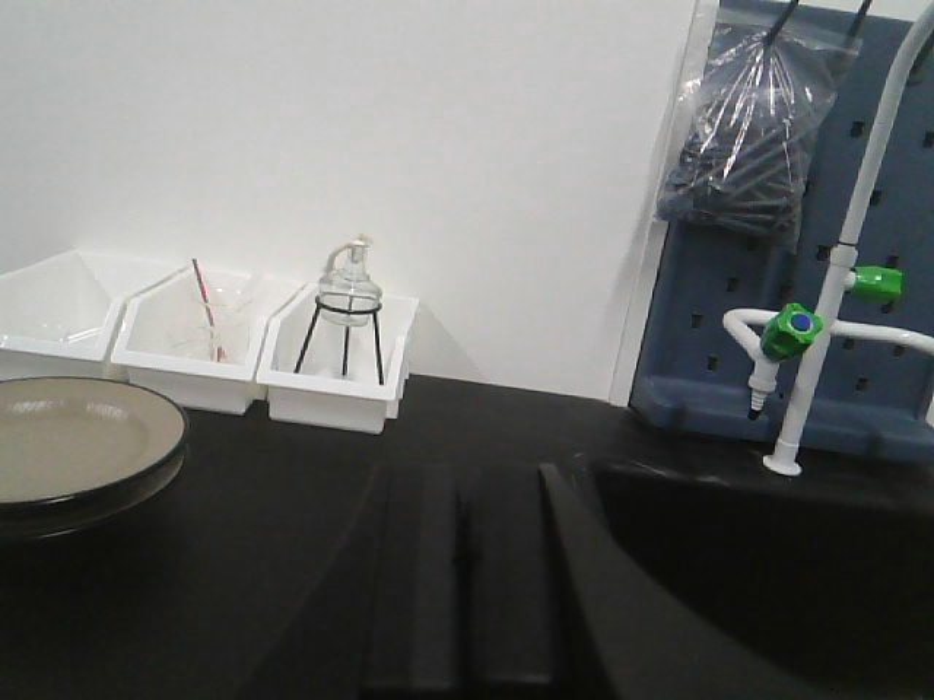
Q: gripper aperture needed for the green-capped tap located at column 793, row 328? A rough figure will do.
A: ~6 cm
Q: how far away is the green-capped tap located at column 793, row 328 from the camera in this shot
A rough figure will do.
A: ~64 cm
